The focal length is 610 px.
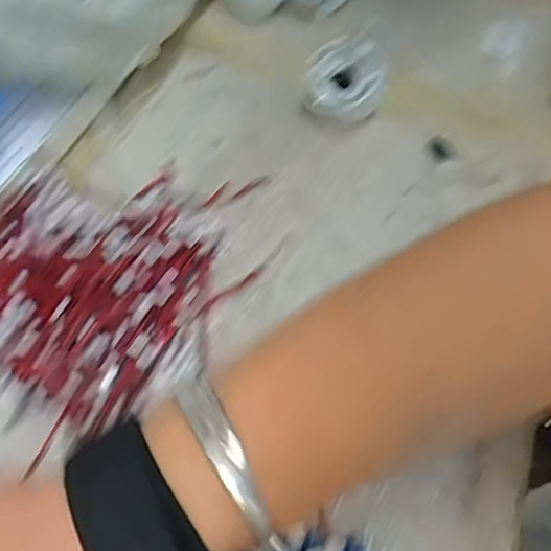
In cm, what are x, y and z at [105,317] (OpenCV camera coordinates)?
(-9.2, 2.2, 32.8)

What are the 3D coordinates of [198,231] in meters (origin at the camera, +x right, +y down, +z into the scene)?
(-0.047, -0.027, 0.367)

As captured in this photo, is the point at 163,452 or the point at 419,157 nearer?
the point at 163,452

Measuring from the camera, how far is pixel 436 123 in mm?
491

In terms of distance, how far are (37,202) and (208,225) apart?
0.329 ft

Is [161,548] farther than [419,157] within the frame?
No

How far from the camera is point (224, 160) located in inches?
16.23

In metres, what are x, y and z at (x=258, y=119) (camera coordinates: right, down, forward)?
(-0.012, -0.110, 0.427)

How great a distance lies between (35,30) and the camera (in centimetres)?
34.1

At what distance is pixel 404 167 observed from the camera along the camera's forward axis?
1.370ft

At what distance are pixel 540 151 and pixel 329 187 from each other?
0.524 ft

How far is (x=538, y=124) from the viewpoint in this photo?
43.8 cm

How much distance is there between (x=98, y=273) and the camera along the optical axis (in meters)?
0.34

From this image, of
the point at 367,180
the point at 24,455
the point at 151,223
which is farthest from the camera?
the point at 367,180

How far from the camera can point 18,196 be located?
0.35 m

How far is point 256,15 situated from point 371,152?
210mm

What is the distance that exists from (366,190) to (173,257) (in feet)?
0.46

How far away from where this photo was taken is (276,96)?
435mm

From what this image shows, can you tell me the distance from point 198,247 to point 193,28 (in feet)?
0.73

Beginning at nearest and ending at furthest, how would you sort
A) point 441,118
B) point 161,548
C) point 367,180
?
point 161,548, point 367,180, point 441,118

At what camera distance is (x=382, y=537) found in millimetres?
284

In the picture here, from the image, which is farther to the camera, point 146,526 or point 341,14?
point 341,14

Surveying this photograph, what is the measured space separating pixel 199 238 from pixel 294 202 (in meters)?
0.07
